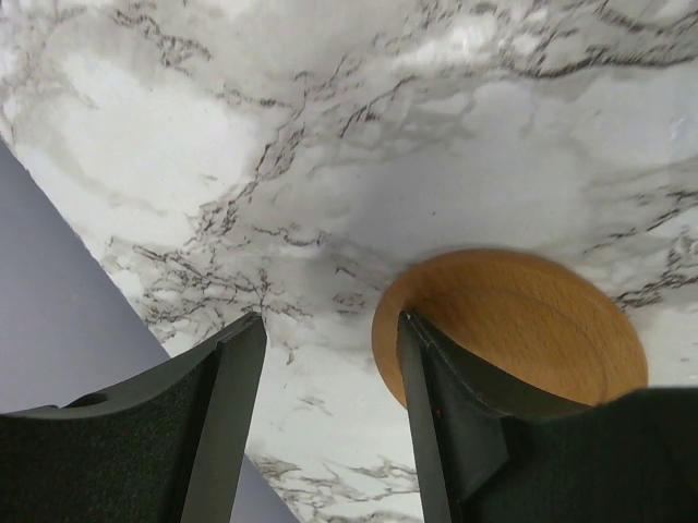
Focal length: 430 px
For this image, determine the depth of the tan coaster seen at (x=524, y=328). 137 mm
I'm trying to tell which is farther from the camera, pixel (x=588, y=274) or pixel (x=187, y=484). pixel (x=588, y=274)
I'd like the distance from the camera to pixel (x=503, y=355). 144 mm
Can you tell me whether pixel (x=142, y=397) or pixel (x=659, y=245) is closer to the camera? pixel (x=142, y=397)
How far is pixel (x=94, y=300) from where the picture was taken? 258 mm
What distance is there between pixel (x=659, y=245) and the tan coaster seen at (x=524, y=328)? 44 mm
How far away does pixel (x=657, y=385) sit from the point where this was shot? 132 mm
